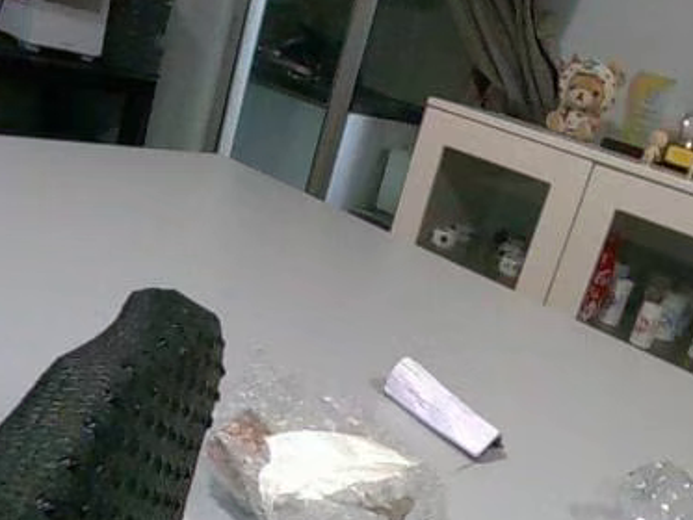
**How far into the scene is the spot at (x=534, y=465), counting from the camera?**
Around 0.51 m.

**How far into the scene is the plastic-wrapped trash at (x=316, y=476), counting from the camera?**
Around 0.36 m.

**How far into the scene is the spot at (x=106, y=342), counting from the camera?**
Around 0.08 m.

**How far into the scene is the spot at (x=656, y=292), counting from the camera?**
Around 1.24 m.

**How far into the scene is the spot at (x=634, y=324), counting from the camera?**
Around 1.27 m.

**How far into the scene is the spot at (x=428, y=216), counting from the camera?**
Around 1.46 m.

